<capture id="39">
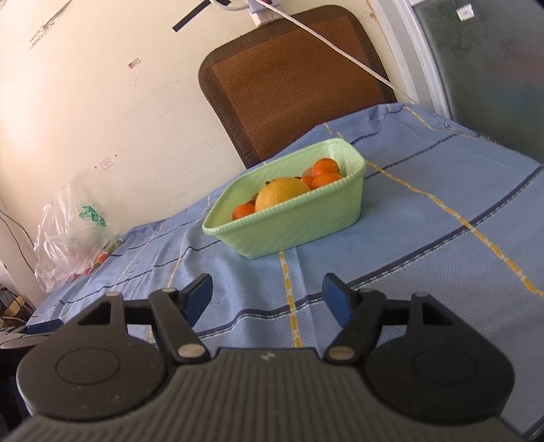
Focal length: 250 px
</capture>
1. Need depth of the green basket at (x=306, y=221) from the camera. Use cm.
22.5 cm.
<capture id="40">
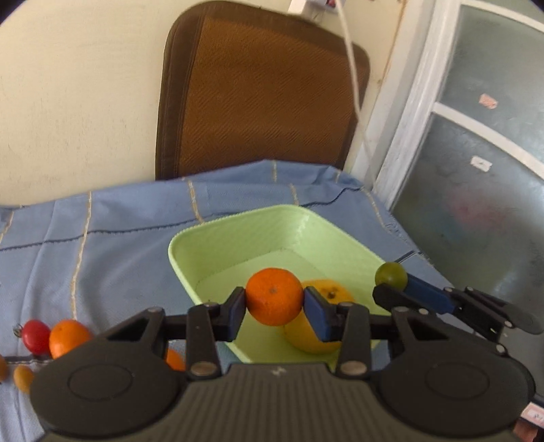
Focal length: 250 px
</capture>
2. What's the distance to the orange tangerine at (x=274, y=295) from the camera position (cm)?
13.3 cm.
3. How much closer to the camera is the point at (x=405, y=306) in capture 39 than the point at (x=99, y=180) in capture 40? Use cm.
22.9 cm.
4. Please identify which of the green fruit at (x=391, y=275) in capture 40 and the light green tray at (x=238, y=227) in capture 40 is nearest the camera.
The green fruit.
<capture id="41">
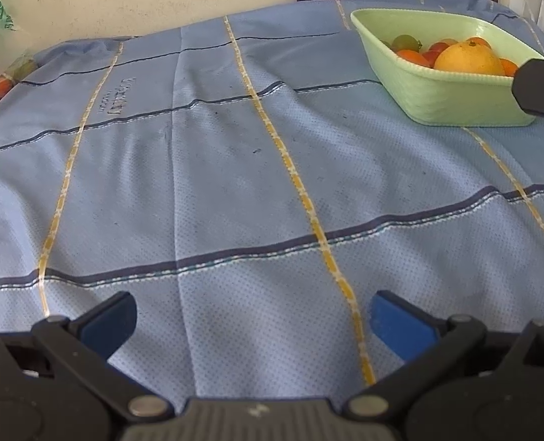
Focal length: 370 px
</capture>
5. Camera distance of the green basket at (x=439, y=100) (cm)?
23.7 cm.
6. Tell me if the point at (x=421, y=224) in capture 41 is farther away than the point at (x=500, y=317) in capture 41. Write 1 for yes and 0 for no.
1
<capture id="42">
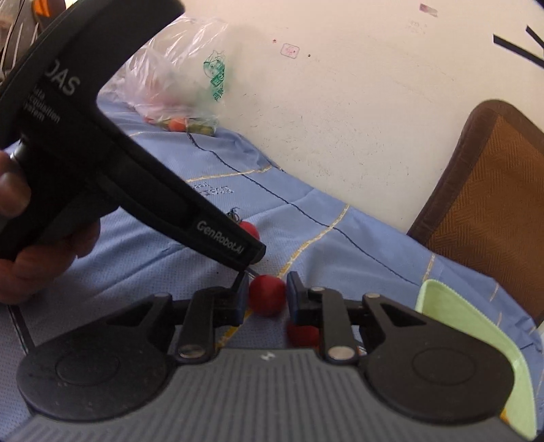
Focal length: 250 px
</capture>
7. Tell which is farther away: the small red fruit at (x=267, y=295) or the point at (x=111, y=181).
The small red fruit at (x=267, y=295).
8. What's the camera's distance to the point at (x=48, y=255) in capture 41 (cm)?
18.9 cm.
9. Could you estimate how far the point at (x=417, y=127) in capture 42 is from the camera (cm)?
31.7 cm.
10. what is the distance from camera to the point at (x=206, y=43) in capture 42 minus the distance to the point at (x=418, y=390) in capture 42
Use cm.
36.0 cm.
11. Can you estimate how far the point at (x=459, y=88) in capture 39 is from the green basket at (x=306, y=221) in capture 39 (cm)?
43.6 cm.
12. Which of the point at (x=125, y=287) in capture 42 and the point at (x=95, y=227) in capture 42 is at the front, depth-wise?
The point at (x=95, y=227) in capture 42.
